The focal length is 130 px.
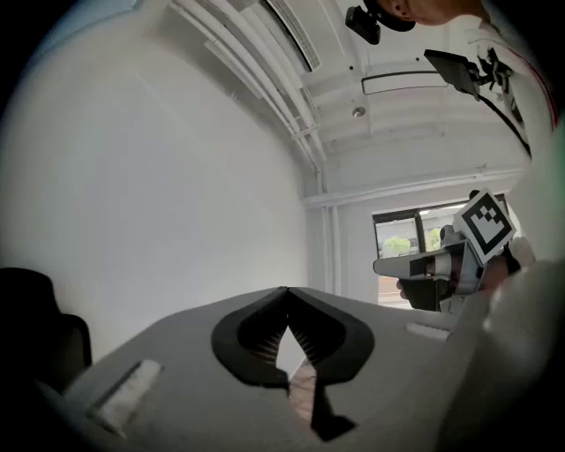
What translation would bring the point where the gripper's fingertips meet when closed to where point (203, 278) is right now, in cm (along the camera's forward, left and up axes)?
(56.6, 47.3, -27.0)

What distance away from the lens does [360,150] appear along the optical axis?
82.27 inches

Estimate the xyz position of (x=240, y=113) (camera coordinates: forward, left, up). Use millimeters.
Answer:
(1124, 447, 1154)

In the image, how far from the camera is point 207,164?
78.1cm

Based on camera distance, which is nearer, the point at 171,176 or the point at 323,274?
the point at 171,176

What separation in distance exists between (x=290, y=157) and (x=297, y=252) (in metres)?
1.729

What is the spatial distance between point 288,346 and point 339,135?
332.0 cm

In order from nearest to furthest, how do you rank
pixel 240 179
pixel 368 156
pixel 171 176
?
1. pixel 171 176
2. pixel 240 179
3. pixel 368 156

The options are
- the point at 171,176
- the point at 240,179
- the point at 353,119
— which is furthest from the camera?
the point at 353,119

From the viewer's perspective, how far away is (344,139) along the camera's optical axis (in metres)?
2.132

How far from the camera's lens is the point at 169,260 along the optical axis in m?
0.510

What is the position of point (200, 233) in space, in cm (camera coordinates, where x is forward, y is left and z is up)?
(70.6, 48.3, -6.0)

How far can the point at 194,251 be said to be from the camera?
65.2 centimetres

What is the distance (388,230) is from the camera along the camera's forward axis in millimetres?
2015

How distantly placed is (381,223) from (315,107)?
88.63 inches

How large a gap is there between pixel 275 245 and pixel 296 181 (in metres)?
1.437

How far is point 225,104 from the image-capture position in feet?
3.023

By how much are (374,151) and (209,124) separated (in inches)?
101.48

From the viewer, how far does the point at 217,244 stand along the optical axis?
809mm

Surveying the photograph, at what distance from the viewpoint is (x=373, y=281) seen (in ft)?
5.807

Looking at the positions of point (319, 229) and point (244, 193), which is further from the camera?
point (319, 229)

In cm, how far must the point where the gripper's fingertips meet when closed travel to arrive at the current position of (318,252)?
208.7

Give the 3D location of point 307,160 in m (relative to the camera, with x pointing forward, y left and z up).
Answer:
(2.077, -0.407, 1.054)

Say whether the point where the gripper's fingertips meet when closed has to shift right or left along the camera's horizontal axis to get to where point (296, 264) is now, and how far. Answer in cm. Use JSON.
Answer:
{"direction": "right", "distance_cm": 18.8}

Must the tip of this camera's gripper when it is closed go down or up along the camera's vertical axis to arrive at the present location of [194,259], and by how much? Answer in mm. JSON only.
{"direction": "down", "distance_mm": 146}

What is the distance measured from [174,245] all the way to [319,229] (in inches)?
77.30
